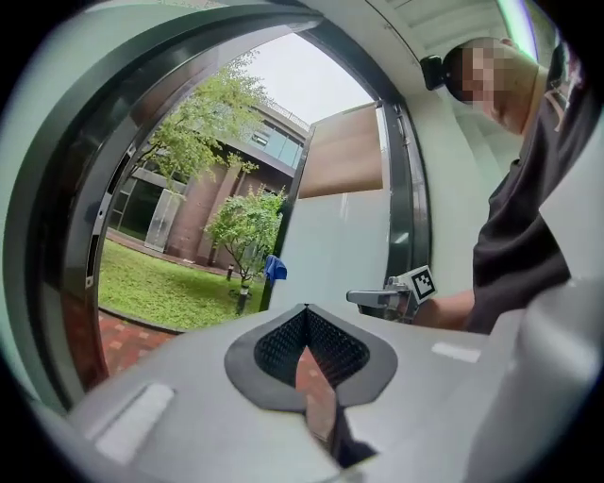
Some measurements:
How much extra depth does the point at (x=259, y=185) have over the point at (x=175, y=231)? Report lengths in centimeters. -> 189
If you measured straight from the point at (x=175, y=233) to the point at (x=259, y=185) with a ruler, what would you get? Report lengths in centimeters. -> 428
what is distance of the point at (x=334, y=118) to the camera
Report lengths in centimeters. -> 104
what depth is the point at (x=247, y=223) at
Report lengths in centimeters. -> 301
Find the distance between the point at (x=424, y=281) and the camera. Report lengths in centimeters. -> 24
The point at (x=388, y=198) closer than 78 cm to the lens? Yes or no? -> Yes
